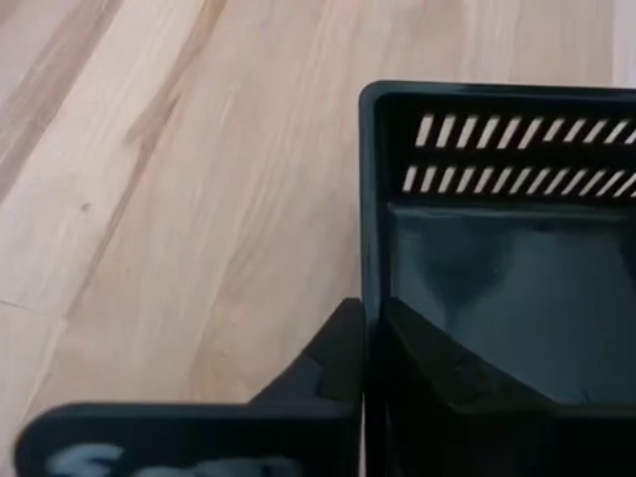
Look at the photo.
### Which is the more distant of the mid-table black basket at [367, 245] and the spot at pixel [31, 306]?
the spot at pixel [31, 306]

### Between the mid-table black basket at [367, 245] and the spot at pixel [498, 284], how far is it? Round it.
roughly 7 cm

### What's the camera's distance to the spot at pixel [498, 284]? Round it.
roughly 15 cm

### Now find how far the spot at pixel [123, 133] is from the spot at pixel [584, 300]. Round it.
roughly 19 cm

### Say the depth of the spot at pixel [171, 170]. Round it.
roughly 17 cm

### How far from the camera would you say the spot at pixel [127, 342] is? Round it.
roughly 15 cm

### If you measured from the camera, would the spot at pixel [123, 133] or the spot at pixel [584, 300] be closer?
the spot at pixel [584, 300]

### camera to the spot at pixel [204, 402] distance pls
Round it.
roughly 14 cm

